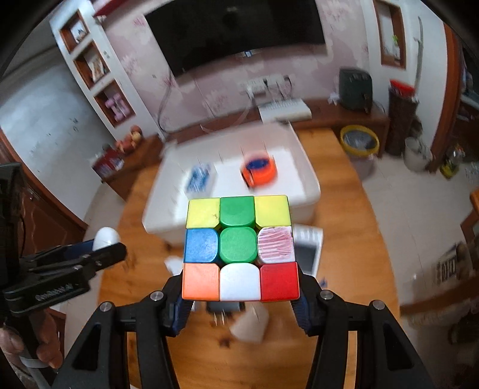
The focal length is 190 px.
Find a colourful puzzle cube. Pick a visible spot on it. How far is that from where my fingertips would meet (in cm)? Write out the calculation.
Where the fingertips would meet: at (243, 262), depth ≈ 12.9 cm
Colourful puzzle cube: at (239, 248), depth ≈ 8.4 cm
Ahead = object depth - fingertip depth = 8.4 - 12.9 = -4.5 cm
Right of the fingertips ≈ -0.2 cm
Down from the fingertips ≈ -1.9 cm
Total distance = √(ahead² + right² + down²) = √((-4.5)² + (-0.2)² + (-1.9)²) = 4.9 cm
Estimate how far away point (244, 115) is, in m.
1.211
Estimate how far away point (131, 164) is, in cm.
109.4
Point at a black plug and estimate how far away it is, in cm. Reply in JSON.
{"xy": [224, 308], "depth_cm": 24.7}
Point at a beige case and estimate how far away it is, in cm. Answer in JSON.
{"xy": [250, 328], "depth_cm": 21.9}
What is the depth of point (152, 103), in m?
1.169
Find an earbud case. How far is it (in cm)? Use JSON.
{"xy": [105, 238], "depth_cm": 14.3}
